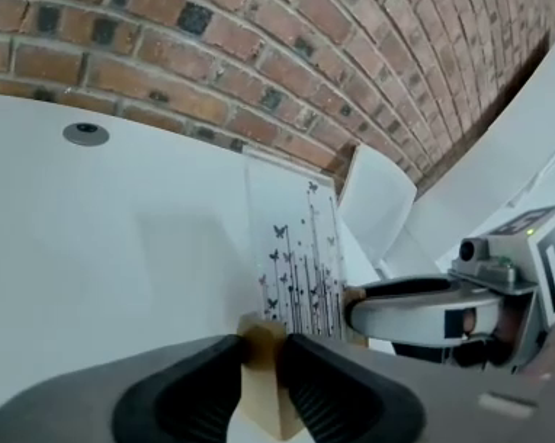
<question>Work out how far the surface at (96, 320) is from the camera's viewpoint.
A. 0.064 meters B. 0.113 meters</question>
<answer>B</answer>
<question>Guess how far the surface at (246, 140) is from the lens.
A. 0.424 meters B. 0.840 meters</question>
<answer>A</answer>
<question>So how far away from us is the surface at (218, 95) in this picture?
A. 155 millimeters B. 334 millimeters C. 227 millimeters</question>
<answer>B</answer>
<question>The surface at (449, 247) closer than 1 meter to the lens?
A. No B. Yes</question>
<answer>B</answer>
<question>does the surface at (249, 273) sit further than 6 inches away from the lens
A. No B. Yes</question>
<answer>B</answer>
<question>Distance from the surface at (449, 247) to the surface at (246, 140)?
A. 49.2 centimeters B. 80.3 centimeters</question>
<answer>B</answer>
